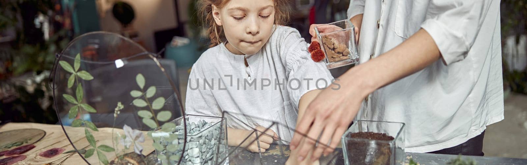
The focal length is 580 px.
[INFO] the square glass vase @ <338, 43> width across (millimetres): 75
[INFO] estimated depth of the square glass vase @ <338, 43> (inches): 48
